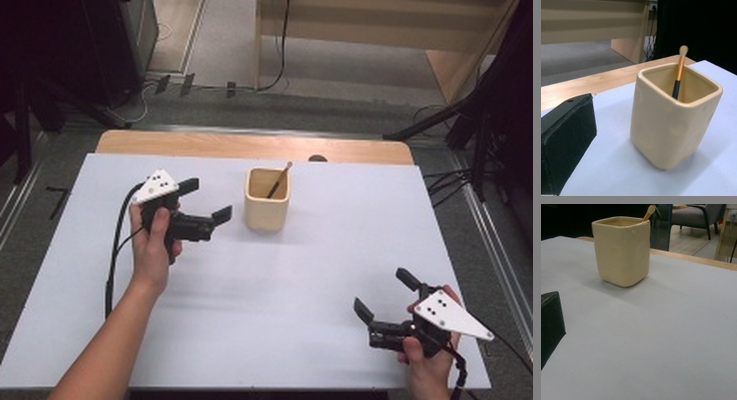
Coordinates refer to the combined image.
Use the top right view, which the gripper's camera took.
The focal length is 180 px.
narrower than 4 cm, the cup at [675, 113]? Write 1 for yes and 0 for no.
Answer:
0
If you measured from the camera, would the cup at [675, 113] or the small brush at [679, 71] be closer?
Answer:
The cup.
